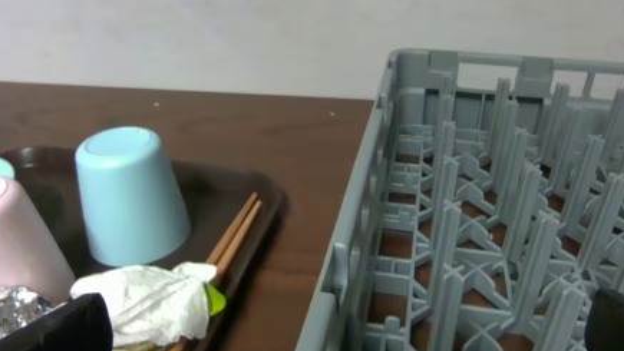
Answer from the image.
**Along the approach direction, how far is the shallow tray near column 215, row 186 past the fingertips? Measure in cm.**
30.6 cm

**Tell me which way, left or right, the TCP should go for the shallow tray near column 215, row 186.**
left

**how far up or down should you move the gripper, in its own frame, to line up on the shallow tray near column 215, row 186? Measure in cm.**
down: 12.7 cm

